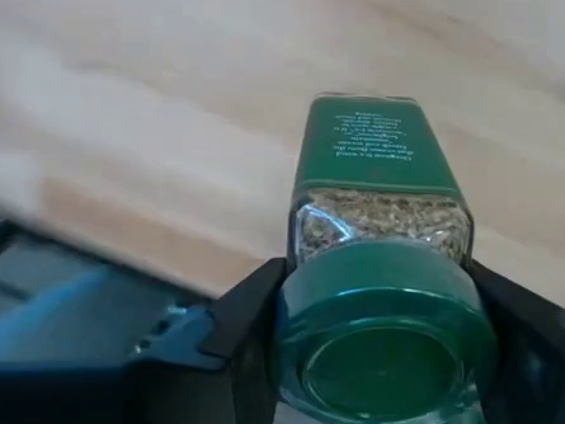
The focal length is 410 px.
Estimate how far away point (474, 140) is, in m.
0.204
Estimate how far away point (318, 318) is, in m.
0.070
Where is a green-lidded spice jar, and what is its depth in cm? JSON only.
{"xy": [385, 343], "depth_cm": 7.3}
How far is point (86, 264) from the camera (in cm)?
30.7
